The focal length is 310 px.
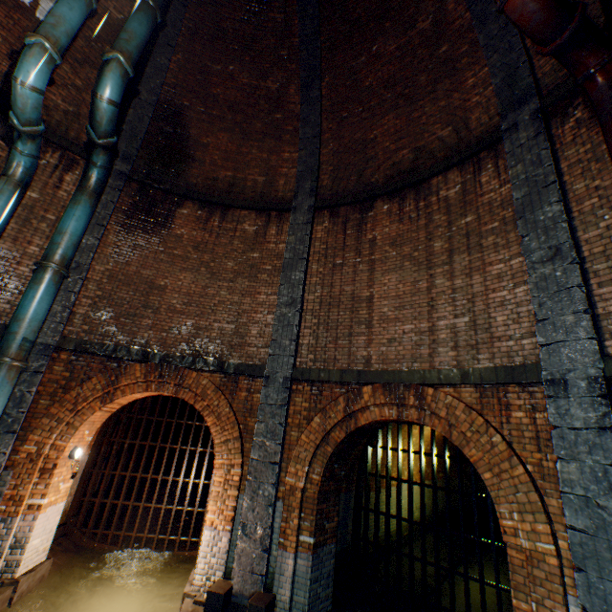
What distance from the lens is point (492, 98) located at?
681cm

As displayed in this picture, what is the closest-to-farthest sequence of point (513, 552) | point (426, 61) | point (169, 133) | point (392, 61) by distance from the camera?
point (513, 552) → point (426, 61) → point (392, 61) → point (169, 133)

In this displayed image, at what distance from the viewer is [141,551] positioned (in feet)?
27.5

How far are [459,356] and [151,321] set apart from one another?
720 cm

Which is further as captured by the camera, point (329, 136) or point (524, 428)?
point (329, 136)

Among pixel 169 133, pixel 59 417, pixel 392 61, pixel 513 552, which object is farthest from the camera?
pixel 169 133

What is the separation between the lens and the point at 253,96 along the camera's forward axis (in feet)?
33.0

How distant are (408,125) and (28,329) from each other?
34.0 feet

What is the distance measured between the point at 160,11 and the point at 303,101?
13.8ft

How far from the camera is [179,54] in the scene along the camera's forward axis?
31.1 ft

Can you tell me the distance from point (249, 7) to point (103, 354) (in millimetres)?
11050

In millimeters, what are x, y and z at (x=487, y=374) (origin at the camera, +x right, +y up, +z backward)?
(3021, -1140, -5102)

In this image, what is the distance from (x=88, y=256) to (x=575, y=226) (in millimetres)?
10042

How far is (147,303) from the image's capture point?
8016mm

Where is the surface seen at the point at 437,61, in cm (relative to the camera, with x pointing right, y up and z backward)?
(341, 633, -793)

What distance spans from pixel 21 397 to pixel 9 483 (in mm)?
1645

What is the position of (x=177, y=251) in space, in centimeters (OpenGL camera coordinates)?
(-366, 156, -870)

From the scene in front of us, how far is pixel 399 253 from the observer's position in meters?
7.34

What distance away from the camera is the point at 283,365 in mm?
7293

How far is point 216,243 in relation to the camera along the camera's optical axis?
8.99 m

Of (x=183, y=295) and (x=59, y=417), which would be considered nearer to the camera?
(x=59, y=417)

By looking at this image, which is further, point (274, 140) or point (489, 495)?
point (274, 140)

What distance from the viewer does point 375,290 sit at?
7.33 m
